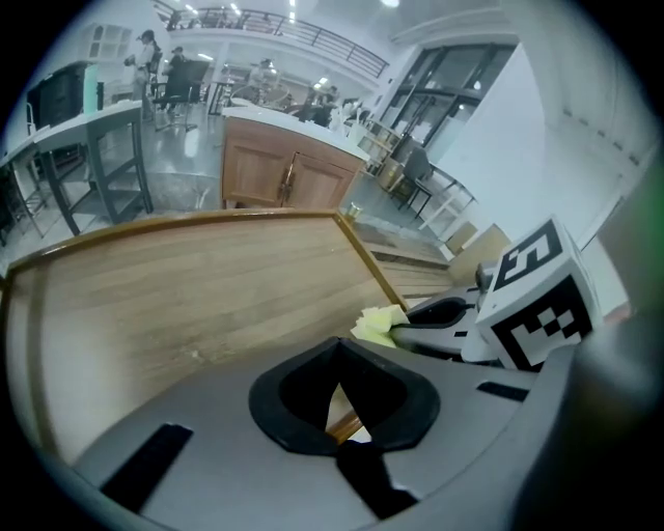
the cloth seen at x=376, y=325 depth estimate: 17.4 cm
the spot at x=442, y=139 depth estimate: 229.1 cm
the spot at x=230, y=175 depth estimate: 52.9 cm
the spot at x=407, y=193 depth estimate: 218.3 cm
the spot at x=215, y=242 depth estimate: 16.7 cm
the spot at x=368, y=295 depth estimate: 22.6 cm
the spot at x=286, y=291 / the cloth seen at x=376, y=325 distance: 11.2 cm
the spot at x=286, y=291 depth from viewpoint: 17.7 cm
